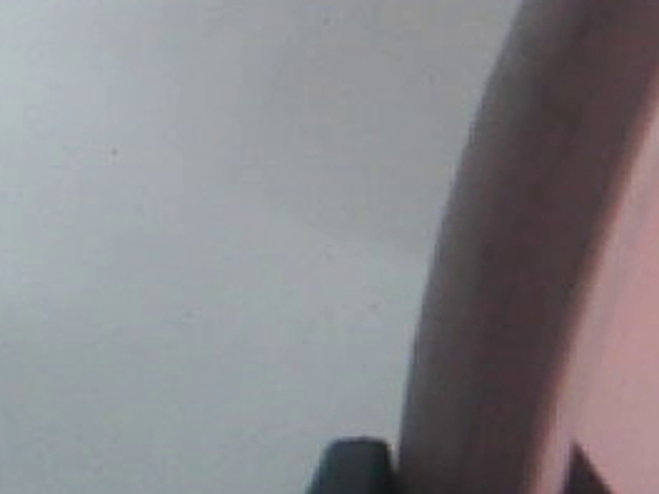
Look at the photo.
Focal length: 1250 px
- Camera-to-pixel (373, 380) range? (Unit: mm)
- ~291 millimetres
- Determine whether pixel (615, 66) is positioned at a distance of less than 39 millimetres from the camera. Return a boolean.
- false
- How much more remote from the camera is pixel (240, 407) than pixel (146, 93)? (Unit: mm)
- ~38 millimetres
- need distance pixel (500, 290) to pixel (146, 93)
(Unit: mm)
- ~156 millimetres
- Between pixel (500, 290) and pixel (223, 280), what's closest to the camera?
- pixel (500, 290)
